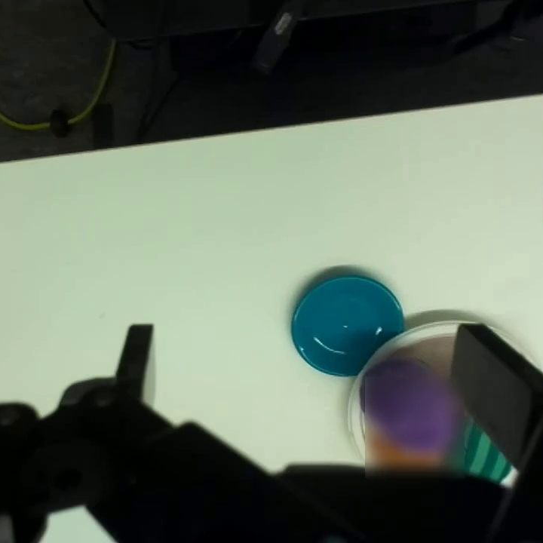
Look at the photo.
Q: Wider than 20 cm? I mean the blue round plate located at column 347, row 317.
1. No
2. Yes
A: 1
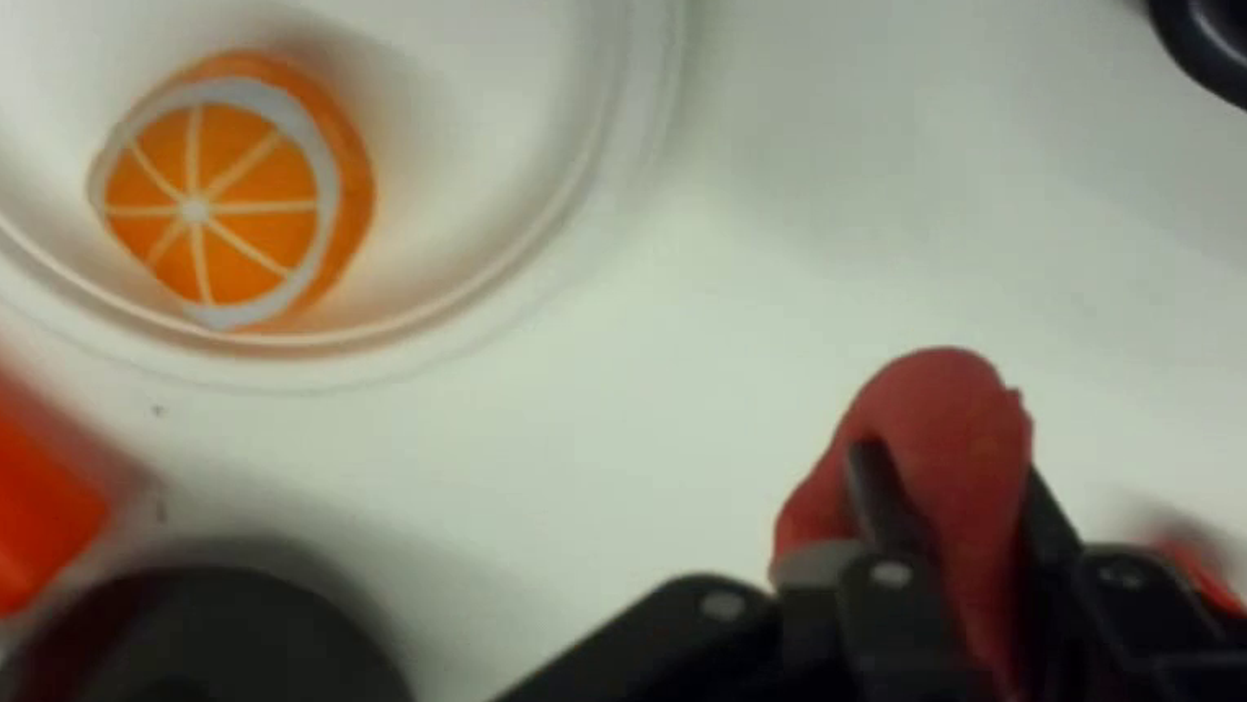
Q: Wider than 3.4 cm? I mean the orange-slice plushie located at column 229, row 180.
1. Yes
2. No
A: 1
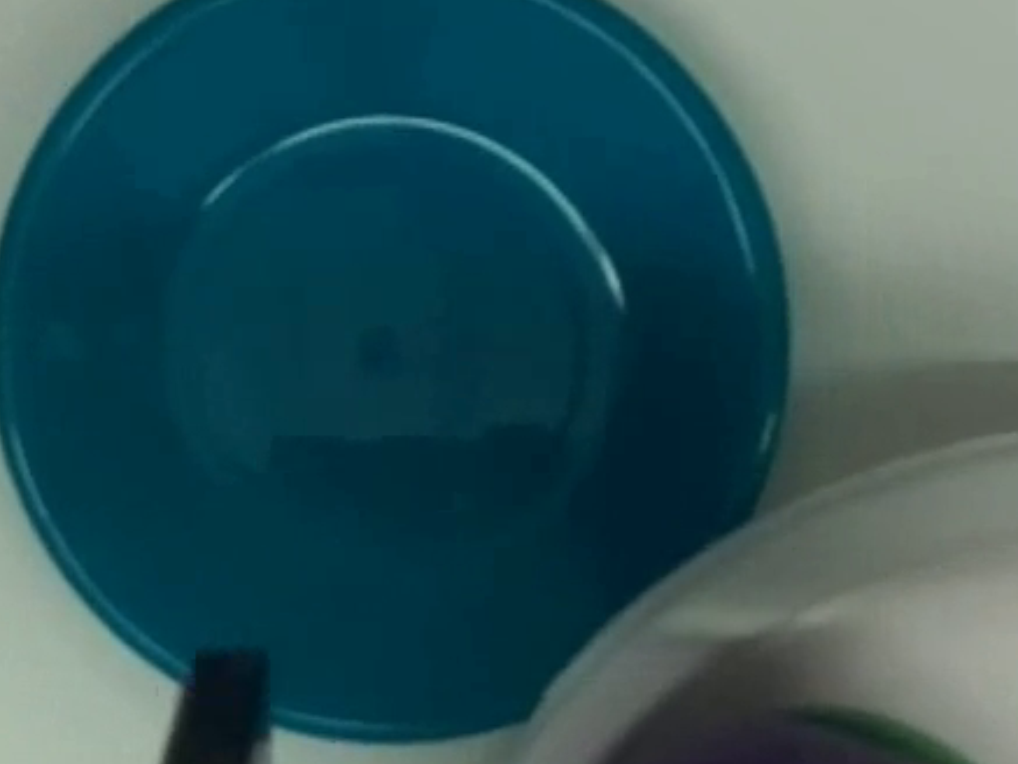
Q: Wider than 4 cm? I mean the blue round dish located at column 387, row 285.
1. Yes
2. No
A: 1
